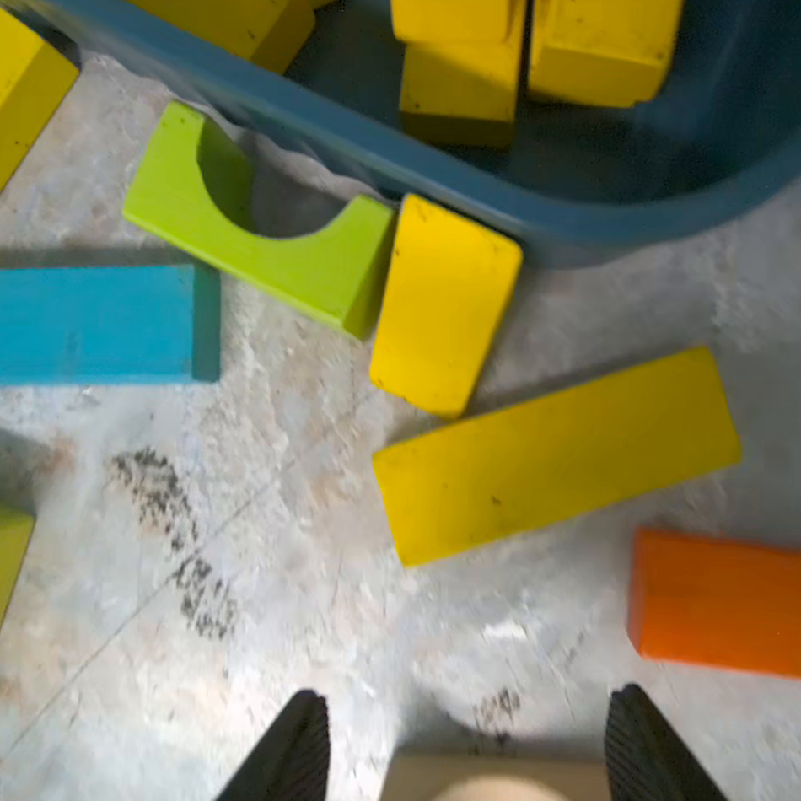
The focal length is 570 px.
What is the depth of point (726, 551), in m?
0.14
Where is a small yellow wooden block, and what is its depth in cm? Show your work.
Location: (533, 465)
Opposite edges: (386, 511), (725, 403)
Span in the image = sqrt((725 - 386)^2 + (511 - 403)^2) = 356 px
Actual span ≈ 8.9 cm
Distance = focal length * actual span / span in the image = 570 * 8.9 / 356 = 14.2 cm
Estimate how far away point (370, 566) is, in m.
0.16
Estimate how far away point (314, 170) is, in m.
0.16
